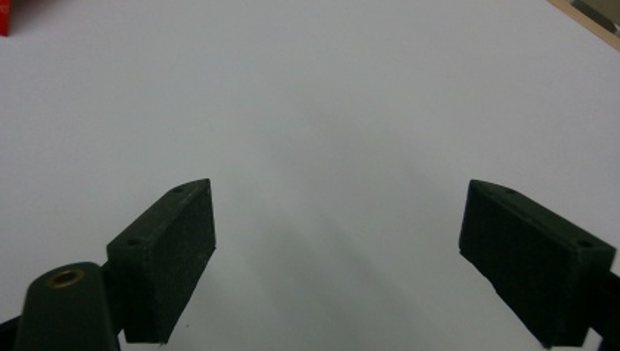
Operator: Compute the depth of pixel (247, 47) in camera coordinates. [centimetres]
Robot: 18 centimetres
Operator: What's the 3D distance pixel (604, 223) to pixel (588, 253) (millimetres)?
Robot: 165 millimetres
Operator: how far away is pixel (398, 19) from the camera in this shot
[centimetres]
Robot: 23 centimetres
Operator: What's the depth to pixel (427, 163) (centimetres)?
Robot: 17 centimetres
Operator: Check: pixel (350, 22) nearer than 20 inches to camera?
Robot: yes
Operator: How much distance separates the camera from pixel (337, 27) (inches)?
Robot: 8 inches
